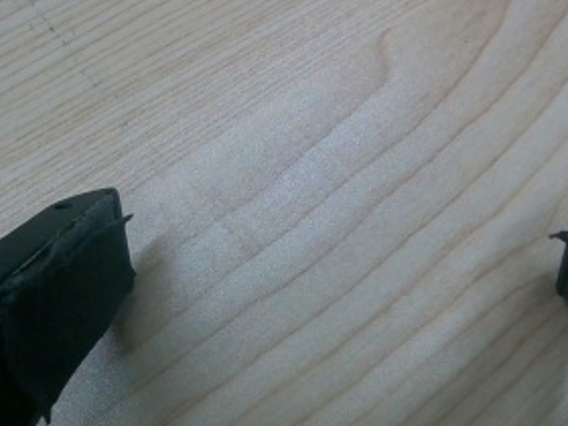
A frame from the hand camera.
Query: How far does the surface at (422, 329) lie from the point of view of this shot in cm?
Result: Roughly 9.0cm
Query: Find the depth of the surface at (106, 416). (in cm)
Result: Roughly 8.8cm
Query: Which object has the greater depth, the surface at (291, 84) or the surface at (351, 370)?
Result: The surface at (291, 84)
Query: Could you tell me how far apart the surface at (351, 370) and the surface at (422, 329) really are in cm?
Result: Roughly 1.7cm
